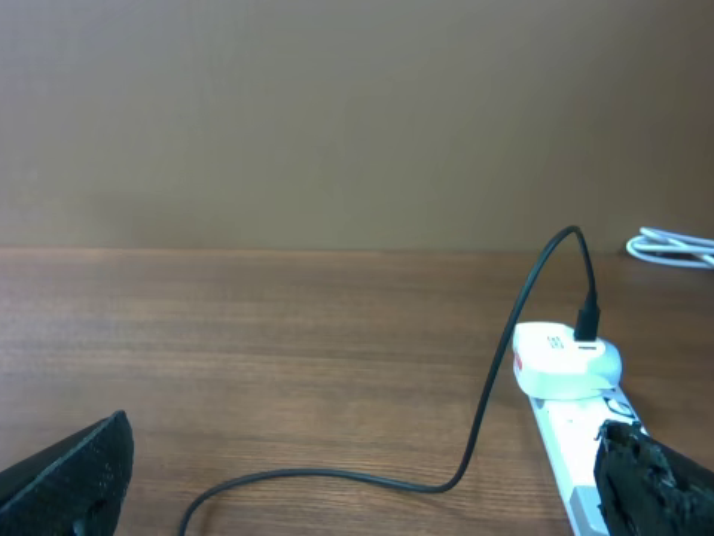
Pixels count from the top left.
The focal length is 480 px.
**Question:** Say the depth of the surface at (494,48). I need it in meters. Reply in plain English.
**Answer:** The surface at (494,48) appears at a camera distance of 0.528 meters.

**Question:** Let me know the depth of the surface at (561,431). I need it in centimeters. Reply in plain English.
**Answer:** The surface at (561,431) sits 31.4 centimeters from the camera.

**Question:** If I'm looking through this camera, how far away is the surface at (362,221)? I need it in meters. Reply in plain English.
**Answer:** The distance between the lens and the surface at (362,221) is 0.630 meters.

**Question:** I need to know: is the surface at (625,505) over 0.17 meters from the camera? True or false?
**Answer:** False

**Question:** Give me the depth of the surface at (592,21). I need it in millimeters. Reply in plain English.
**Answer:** The surface at (592,21) appears at a camera distance of 510 millimeters.

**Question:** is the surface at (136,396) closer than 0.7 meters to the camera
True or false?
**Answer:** True

